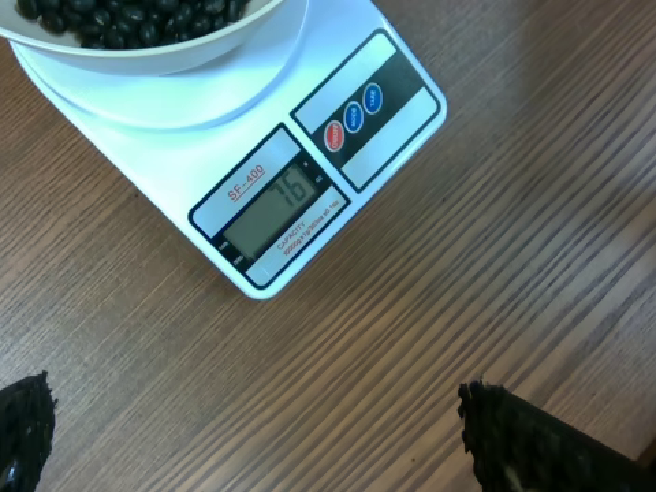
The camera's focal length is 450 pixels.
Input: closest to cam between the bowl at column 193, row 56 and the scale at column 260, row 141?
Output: The bowl.
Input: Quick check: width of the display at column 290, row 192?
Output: 2.0 centimetres.
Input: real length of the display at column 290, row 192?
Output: 5.0 centimetres.
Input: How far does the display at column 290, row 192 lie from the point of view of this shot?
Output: 22.8 centimetres.
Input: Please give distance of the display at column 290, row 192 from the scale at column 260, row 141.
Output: 2.9 centimetres.
